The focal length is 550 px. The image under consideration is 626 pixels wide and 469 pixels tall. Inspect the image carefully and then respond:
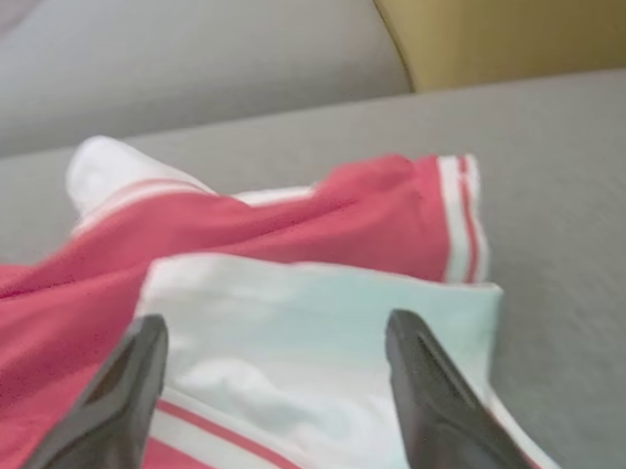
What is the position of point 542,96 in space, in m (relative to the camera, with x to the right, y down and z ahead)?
(0.154, -0.092, 0.388)

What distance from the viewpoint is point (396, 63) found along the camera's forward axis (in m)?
0.63

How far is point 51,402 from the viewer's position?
191mm

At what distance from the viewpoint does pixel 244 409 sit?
6.90 inches

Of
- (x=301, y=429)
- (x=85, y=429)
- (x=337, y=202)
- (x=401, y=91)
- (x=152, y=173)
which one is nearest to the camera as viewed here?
(x=85, y=429)

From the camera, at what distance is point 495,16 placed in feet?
1.64

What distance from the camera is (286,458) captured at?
0.541ft

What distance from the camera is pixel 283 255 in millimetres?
201

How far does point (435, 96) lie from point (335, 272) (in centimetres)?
25.0

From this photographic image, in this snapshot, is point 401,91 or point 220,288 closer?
point 220,288

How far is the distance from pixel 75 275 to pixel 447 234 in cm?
15.5

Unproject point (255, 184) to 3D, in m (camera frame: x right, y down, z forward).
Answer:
(-0.034, -0.029, 0.320)

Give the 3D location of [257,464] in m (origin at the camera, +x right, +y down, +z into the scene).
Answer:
(-0.018, 0.074, 0.168)

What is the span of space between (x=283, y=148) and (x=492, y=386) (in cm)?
21.1

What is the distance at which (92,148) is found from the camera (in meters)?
0.29

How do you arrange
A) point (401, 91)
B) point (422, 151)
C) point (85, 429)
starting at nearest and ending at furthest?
point (85, 429) → point (422, 151) → point (401, 91)

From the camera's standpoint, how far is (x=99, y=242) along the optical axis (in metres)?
0.23

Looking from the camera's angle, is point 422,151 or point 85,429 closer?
point 85,429

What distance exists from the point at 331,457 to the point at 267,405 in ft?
0.09

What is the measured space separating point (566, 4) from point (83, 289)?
0.46 metres

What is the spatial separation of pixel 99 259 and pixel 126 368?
154 millimetres

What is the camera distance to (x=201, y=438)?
17.4cm

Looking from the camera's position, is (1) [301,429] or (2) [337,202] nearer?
(1) [301,429]
